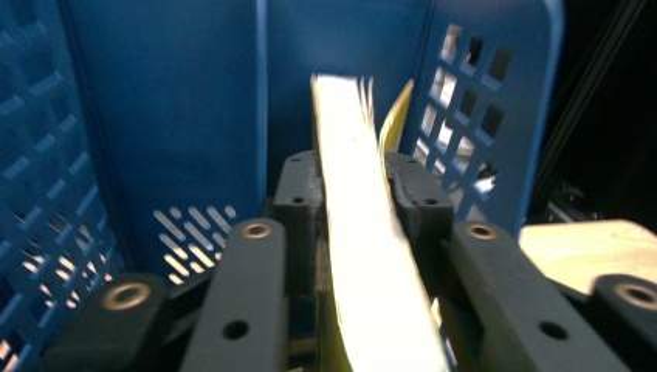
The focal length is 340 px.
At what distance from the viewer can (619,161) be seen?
1.21 m

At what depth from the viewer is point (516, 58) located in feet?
0.35

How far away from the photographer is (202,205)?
0.21m

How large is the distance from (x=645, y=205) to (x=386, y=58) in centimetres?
143.8

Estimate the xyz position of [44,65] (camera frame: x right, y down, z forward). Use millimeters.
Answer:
(-108, -46, 126)

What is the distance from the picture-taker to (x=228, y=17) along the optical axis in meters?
0.15

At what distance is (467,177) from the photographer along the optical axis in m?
0.14

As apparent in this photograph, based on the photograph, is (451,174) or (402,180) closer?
(402,180)

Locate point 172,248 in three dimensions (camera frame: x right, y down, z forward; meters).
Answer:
(-0.103, 0.041, 0.222)

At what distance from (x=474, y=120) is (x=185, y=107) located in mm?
137

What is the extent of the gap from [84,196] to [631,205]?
1.57 metres

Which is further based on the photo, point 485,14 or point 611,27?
point 611,27

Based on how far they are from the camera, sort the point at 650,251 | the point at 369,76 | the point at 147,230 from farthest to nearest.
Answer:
the point at 650,251 > the point at 147,230 > the point at 369,76

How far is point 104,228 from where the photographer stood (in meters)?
0.17

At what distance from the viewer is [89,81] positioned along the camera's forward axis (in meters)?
0.15

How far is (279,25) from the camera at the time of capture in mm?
160

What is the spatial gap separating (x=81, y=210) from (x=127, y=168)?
3.8 centimetres

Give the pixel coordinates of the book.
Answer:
(349, 132)
